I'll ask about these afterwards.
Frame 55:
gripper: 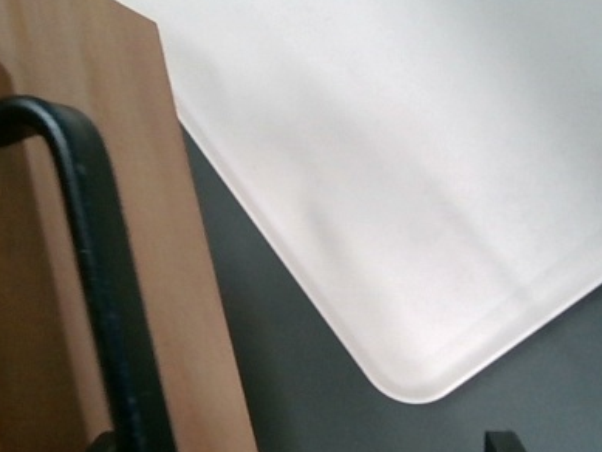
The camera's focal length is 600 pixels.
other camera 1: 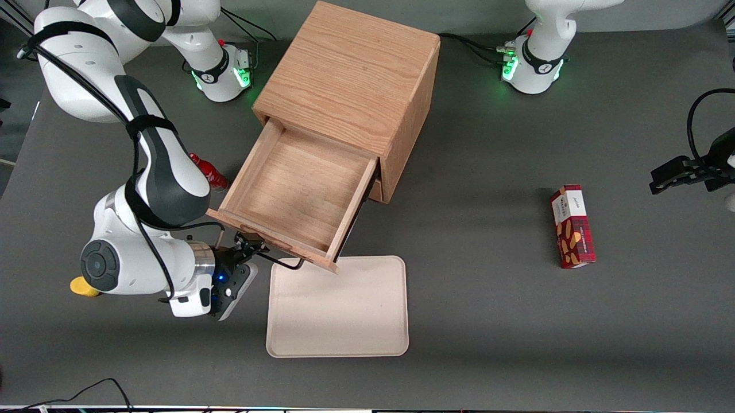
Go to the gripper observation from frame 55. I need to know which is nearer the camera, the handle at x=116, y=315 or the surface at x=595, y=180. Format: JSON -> {"answer": "handle at x=116, y=315"}
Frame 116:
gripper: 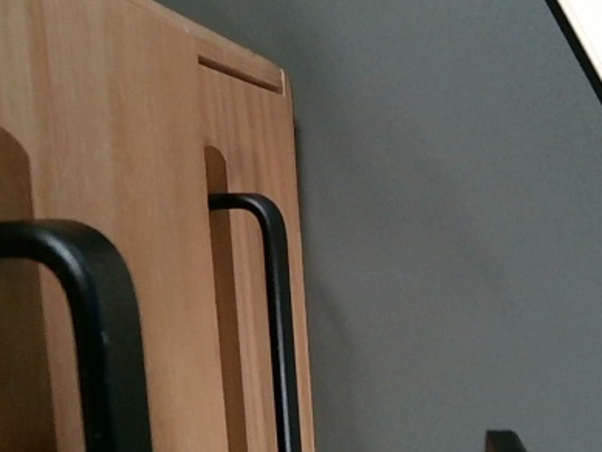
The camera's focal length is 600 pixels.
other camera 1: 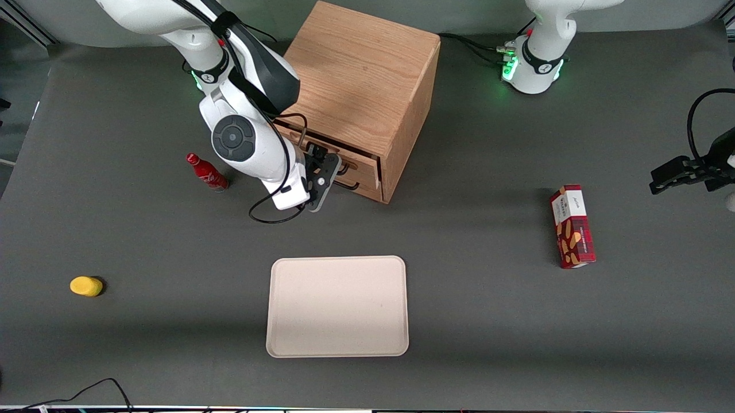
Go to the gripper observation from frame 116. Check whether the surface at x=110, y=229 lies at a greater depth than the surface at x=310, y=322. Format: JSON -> {"answer": false}
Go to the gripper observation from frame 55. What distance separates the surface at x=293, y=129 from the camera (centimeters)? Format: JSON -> {"answer_cm": 39.8}
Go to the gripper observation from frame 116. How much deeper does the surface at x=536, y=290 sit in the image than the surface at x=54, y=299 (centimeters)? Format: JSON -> {"answer_cm": 18.9}
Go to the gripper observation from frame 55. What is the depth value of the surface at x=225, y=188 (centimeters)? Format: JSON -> {"answer_cm": 42.0}
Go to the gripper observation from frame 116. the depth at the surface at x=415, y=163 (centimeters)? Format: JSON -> {"answer_cm": 36.7}
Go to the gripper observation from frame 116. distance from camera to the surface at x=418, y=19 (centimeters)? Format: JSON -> {"answer_cm": 36.0}
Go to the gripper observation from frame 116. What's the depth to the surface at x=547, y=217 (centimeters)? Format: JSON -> {"answer_cm": 34.2}
